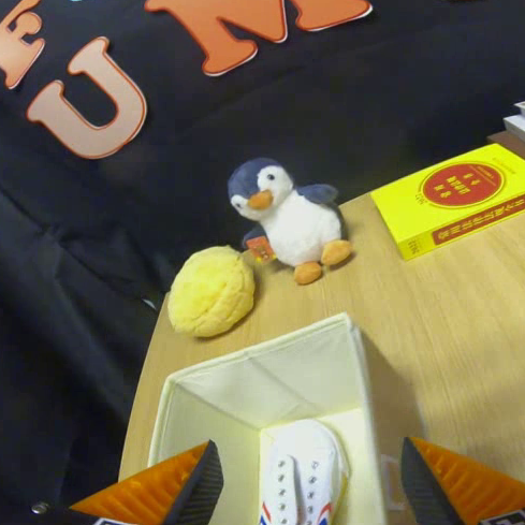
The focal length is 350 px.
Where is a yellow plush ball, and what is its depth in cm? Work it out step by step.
Pixel: (216, 283)
Endpoints: (173, 282), (253, 301)
Apparent span = sqrt((253 - 173)^2 + (301 - 282)^2) = 82 px
Actual span: about 13.6 cm
Distance = focal length * actual span / apparent span = 350 * 13.6 / 82 = 58.0 cm
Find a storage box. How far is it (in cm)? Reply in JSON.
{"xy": [317, 373], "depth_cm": 30.0}
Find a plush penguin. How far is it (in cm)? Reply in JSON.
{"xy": [297, 217], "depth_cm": 51.5}
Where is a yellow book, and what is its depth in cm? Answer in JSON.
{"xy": [483, 185], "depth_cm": 45.8}
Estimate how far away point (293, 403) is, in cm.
34.6
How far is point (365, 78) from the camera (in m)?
0.54
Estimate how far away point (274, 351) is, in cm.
27.9
